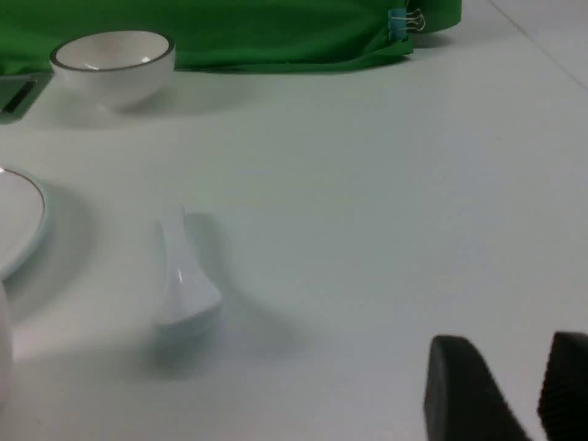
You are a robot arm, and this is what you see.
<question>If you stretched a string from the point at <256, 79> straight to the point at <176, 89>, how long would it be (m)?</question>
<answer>0.086</answer>
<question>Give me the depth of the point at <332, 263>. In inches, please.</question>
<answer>14.0</answer>
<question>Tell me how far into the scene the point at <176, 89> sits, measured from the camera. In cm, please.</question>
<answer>59.8</answer>
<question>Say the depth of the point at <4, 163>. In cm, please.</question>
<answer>47.1</answer>
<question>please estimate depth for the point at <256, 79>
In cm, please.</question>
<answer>61.5</answer>
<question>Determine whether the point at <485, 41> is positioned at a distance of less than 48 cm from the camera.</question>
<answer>nope</answer>
